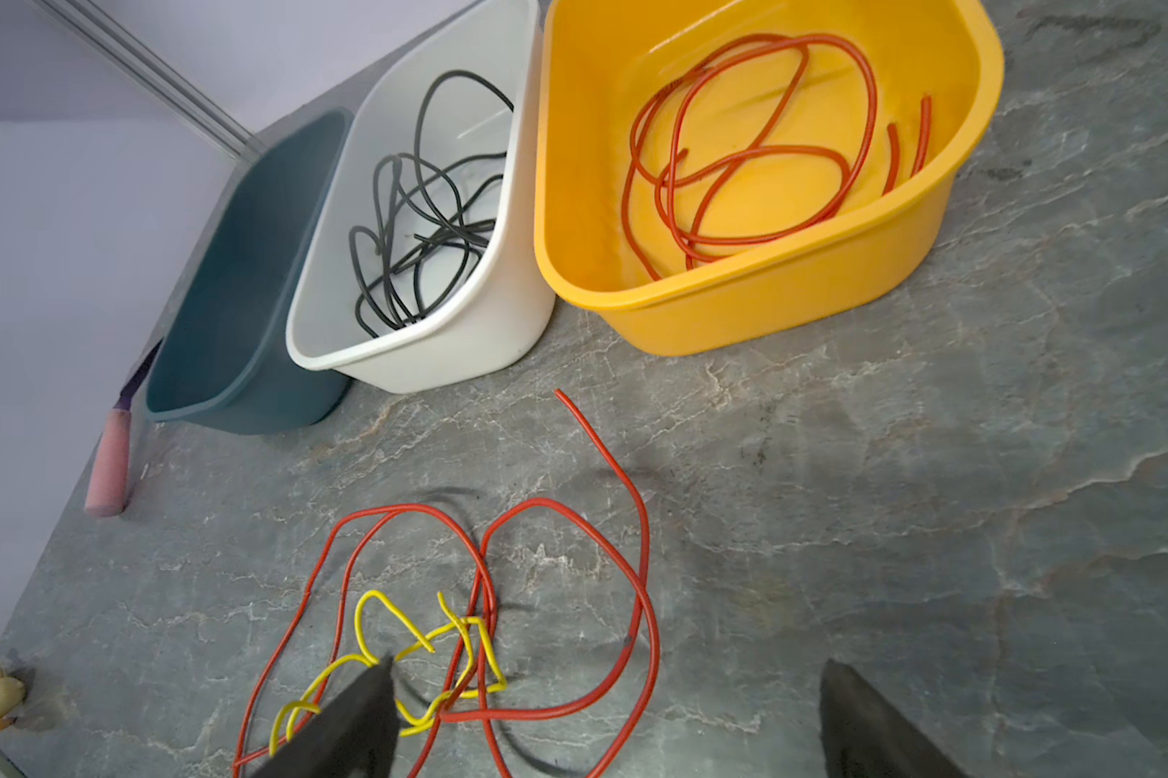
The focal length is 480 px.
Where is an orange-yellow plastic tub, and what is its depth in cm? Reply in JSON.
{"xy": [621, 46], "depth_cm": 30.5}
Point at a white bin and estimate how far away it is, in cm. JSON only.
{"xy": [486, 325], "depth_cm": 23.9}
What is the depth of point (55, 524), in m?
0.553
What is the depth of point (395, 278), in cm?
35.6
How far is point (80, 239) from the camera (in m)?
0.593
